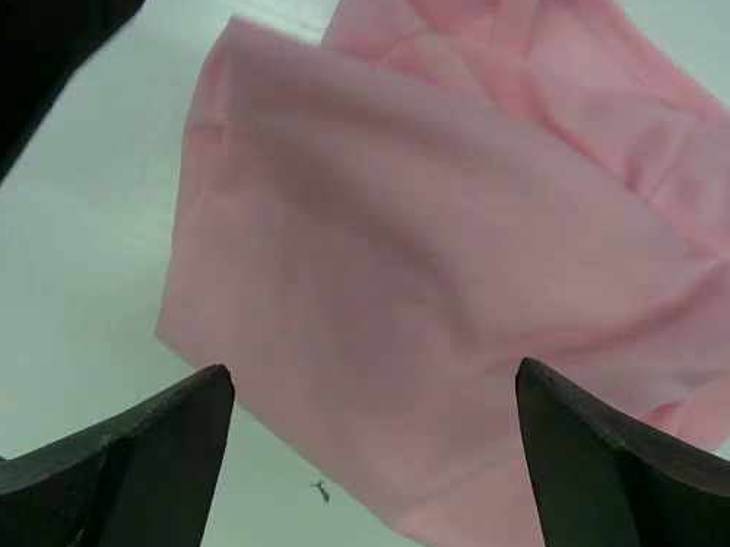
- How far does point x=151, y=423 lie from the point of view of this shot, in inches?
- About 4.0 in.
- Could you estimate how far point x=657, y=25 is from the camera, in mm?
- 225 mm.
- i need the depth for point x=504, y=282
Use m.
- It's about 0.224 m away.
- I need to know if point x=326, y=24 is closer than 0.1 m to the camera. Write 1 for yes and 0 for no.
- 0
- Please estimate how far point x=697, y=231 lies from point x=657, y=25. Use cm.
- approx 8.4 cm
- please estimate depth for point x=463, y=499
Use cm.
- Somewhere near 25.9 cm.
